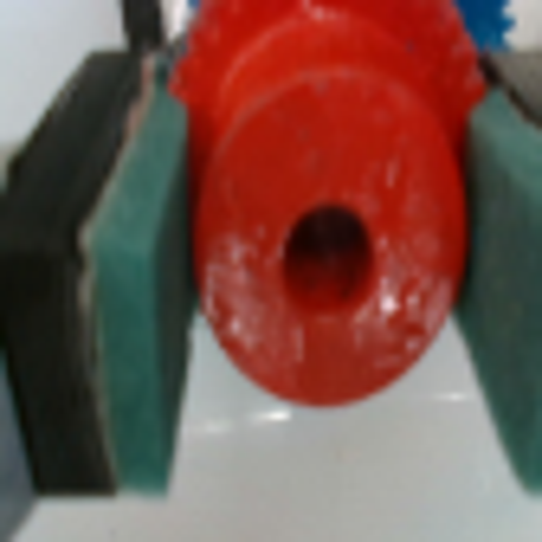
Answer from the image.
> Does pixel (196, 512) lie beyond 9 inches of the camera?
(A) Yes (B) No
(A)
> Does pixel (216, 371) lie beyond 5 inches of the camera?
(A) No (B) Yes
(B)
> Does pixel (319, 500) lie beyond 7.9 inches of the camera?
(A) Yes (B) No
(A)
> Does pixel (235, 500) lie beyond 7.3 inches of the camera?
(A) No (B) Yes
(B)
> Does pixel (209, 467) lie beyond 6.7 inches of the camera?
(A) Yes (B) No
(A)
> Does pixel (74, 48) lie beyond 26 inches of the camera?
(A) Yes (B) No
(B)
